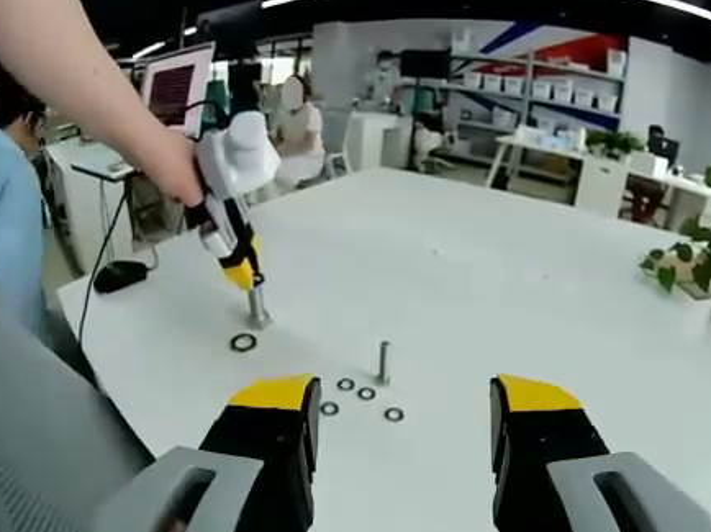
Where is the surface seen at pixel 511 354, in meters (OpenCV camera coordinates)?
(0.194, 0.117, 0.398)

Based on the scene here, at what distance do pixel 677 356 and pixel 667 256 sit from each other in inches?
10.97

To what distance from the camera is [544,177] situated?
4.271 meters

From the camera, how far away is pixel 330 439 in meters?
0.300

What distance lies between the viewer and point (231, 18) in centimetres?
126.2

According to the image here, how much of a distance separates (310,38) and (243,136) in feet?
23.302

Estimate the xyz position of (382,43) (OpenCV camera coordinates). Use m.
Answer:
(0.392, -3.869, 5.130)

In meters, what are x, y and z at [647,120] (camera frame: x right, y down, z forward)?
(4.018, -1.915, 3.179)

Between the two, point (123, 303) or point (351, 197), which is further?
point (351, 197)

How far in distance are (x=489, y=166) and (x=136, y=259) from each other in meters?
5.173

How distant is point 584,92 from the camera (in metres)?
3.615

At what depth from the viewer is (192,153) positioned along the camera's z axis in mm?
293

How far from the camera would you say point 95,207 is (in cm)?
133.6

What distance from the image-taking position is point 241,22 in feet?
4.350

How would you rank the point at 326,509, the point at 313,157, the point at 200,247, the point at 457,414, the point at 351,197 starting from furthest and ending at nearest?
the point at 313,157, the point at 351,197, the point at 200,247, the point at 457,414, the point at 326,509

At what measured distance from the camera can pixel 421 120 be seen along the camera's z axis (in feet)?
12.711

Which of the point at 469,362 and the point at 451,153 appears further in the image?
the point at 451,153

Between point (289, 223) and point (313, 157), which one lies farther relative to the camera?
point (313, 157)

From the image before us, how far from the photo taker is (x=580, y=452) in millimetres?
58

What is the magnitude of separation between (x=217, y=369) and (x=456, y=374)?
27.6cm

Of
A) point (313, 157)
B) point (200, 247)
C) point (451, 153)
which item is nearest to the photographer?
point (200, 247)

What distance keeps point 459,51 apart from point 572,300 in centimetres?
540.1

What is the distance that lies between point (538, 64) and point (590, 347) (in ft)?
16.922
